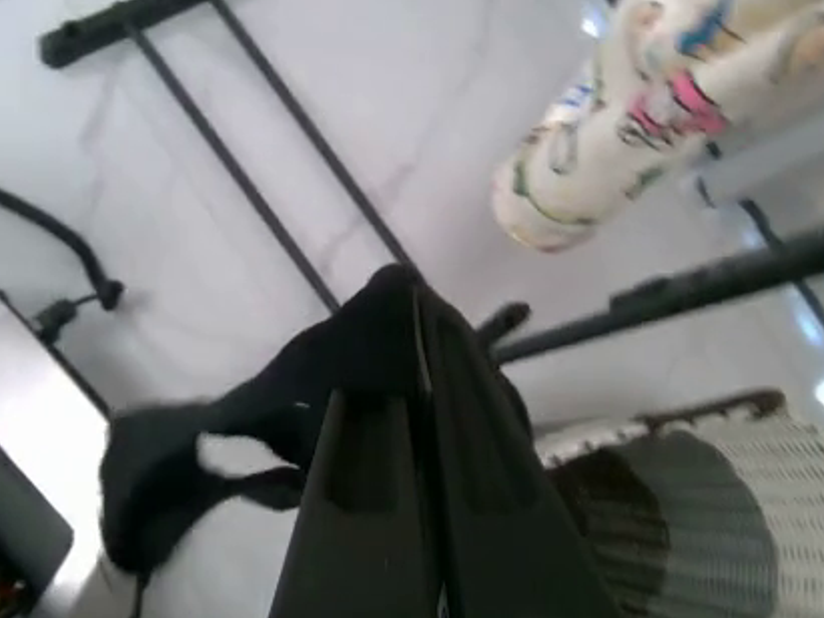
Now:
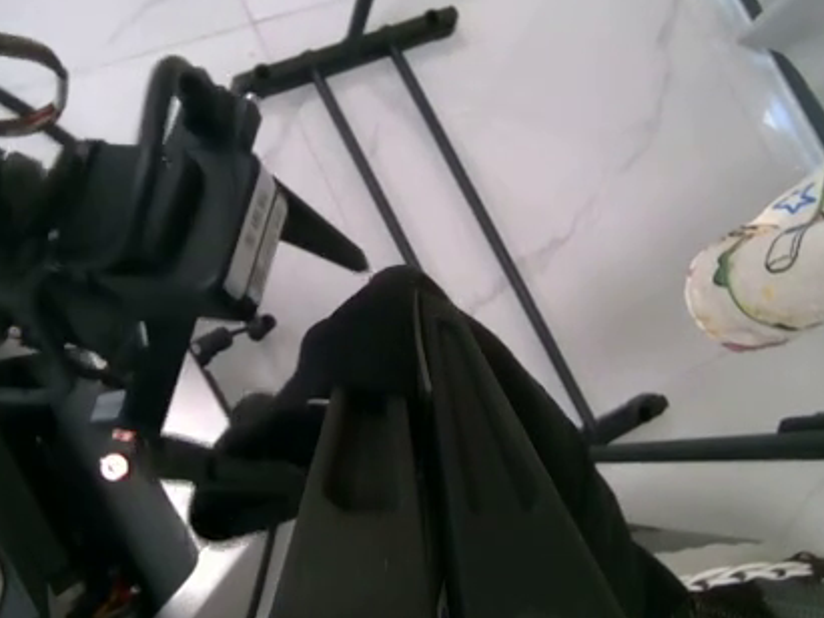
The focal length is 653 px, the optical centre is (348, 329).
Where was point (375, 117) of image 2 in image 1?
[204, 67]
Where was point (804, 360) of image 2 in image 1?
[647, 251]
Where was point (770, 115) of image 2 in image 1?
[590, 24]
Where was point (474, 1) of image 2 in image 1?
out of view
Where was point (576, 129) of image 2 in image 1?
[408, 57]
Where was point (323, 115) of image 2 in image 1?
[147, 70]
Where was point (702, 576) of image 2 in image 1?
[554, 452]
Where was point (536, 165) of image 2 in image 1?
[374, 97]
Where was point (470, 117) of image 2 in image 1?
[301, 56]
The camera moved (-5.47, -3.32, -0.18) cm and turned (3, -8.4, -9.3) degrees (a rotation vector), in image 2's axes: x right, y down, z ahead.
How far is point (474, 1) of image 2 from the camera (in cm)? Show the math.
Match in image 1: out of view, so can't triangulate
Depth ≈ 113.5 cm
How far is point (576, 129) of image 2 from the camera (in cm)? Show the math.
Match in image 1: (408, 57)
Lens distortion: small
With the camera's turn undone = (408, 57) rotated by (-3, 8.4, 9.3) degrees = (545, 110)
Parallax in x = 545 − 576 = -31 px
Pixels from centre = 545 − 348 = 197 px
Depth = (focal length × move right − pixels from centre × move ahead) ÷ parallax = (653 × (-5.47) − 197 × (-0.18)) ÷ (-31) = (-3571.91 − (-35.46)) ÷ (-31) = -3536.45 ÷ (-31) = 114.1 cm
